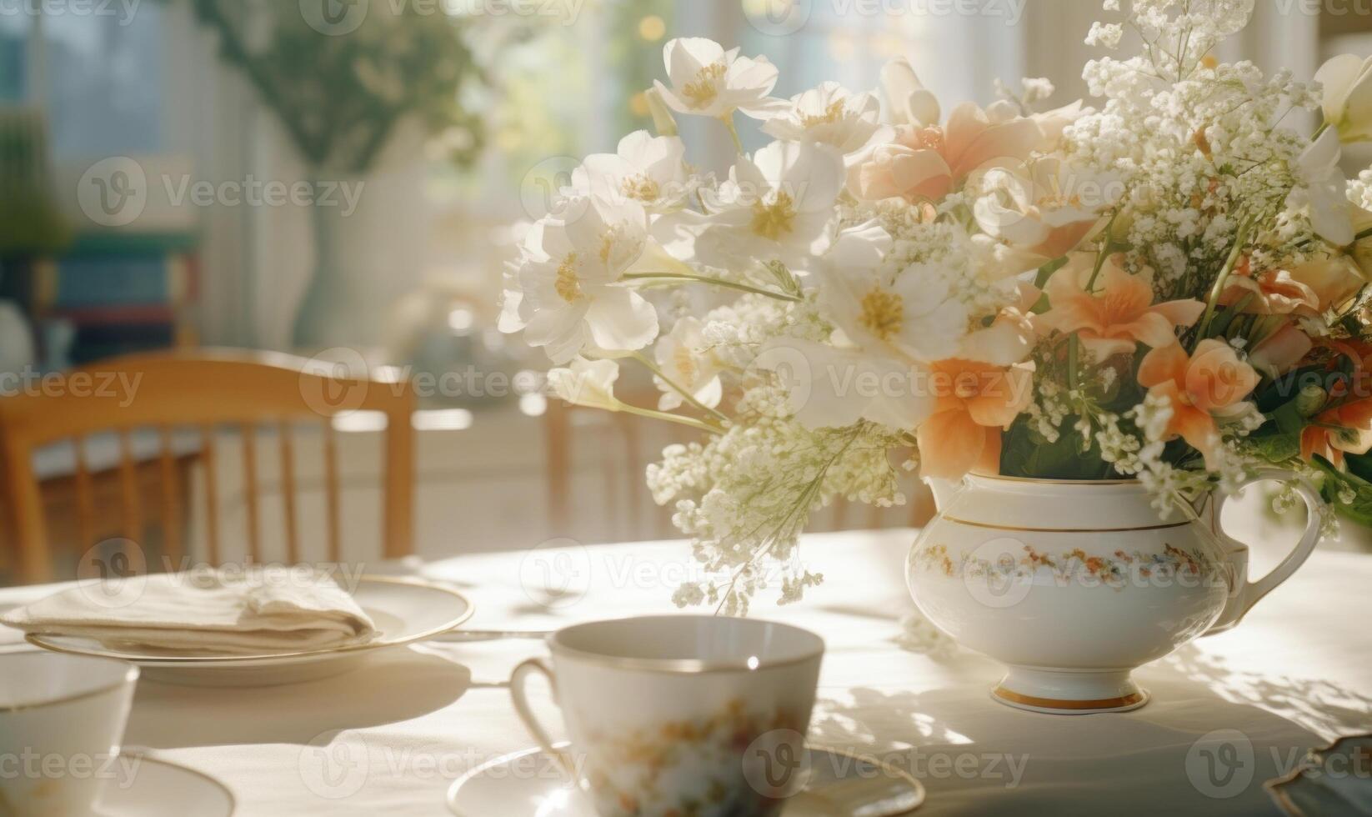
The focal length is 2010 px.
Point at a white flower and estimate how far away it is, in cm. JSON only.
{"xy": [848, 385], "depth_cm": 90.5}
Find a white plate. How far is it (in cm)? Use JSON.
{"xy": [291, 668], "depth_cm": 102.7}
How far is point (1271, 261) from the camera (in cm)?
98.0
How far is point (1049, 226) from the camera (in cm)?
93.5
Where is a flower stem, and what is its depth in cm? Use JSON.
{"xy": [709, 282], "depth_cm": 95.4}
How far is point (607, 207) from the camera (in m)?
0.940
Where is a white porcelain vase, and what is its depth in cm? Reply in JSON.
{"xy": [1084, 581], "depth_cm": 95.3}
